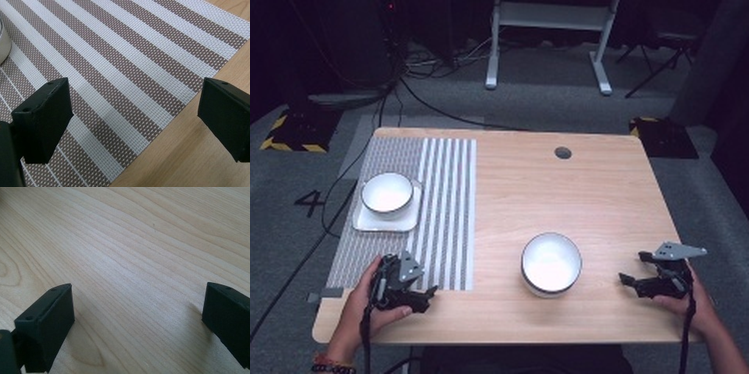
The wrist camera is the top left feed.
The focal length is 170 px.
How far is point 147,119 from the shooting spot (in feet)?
0.369

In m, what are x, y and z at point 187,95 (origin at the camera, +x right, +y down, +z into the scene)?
(0.042, 0.001, 0.114)

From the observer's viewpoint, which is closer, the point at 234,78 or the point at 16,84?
the point at 234,78

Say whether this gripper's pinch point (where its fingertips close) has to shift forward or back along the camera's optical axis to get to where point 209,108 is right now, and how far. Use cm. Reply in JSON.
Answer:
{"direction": "back", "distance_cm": 2.0}

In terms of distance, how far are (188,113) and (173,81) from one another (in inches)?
0.98

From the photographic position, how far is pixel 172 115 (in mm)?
111

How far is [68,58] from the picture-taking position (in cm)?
14.0

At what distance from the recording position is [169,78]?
0.395 ft

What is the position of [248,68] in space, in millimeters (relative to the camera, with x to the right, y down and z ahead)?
(85, -17, 115)

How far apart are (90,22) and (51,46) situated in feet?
0.130

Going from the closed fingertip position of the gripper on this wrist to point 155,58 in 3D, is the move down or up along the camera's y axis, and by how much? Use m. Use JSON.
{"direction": "up", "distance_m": 0.022}

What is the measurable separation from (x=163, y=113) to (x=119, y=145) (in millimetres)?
35

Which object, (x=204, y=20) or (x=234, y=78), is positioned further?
(x=204, y=20)

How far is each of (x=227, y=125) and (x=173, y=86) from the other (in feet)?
0.155

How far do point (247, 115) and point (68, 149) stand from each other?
0.334ft

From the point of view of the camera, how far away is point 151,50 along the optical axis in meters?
0.131

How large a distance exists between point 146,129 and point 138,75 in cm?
4.0

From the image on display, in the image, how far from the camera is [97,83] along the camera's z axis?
0.420 feet

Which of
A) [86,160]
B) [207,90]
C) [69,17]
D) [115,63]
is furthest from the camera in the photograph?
[69,17]

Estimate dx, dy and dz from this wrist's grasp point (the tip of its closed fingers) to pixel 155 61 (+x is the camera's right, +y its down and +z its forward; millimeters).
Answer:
(18, -19, 19)

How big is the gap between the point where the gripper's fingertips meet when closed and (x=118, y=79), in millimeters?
22

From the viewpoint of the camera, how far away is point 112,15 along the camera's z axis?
0.150 metres

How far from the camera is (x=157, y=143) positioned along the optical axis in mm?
107

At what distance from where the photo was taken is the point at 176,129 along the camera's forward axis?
10.8cm

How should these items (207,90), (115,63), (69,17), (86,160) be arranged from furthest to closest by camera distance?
(69,17), (115,63), (86,160), (207,90)

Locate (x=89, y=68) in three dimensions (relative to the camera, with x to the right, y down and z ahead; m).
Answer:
(-0.028, -0.020, 0.134)

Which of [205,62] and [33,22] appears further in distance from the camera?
[33,22]
